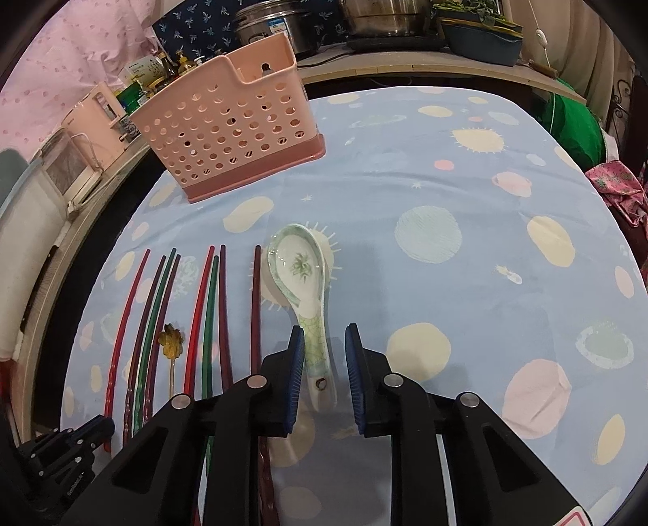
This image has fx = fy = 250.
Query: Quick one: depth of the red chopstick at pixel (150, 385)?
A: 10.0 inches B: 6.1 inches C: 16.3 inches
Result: B
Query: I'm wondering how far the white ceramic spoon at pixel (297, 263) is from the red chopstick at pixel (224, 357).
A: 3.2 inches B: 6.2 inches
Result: A
